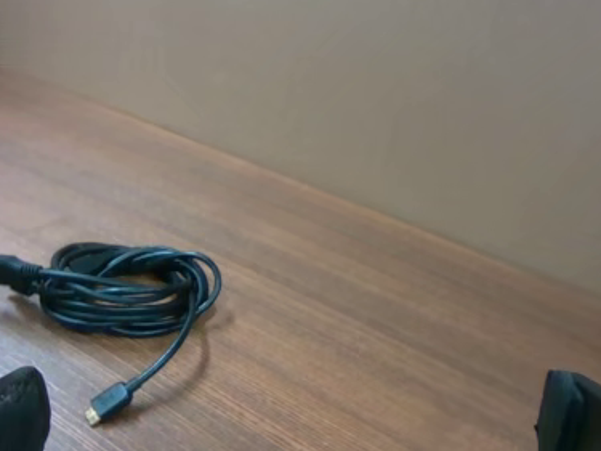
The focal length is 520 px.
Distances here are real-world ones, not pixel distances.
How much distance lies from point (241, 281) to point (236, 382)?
122 millimetres

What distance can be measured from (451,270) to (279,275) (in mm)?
198

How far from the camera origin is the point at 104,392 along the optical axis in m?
0.32

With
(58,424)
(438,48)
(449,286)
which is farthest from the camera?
(438,48)

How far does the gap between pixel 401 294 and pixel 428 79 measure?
0.823 ft

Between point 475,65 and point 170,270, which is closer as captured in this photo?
point 170,270

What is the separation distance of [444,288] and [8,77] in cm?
76.2

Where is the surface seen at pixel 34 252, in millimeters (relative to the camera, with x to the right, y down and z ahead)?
(-224, 23, 438)

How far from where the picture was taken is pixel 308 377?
0.38m

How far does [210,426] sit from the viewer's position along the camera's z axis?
1.055ft

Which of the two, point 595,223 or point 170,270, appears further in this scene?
point 595,223

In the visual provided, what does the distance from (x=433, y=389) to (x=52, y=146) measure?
1.702 feet

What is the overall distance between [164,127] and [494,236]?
1.601ft

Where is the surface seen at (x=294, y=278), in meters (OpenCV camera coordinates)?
(-0.006, 0.049, 0.484)

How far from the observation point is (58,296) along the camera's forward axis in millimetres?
356

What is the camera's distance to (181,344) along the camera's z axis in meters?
0.38

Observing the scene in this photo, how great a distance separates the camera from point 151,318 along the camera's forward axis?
37.7 cm

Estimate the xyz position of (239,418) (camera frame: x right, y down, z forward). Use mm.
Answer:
(-38, 121, 331)

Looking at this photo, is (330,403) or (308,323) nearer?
(330,403)

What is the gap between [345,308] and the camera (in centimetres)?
45.9

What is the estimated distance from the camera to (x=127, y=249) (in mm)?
423

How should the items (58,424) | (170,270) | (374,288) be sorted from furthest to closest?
(374,288)
(170,270)
(58,424)

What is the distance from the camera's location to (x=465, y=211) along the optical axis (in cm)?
61.5
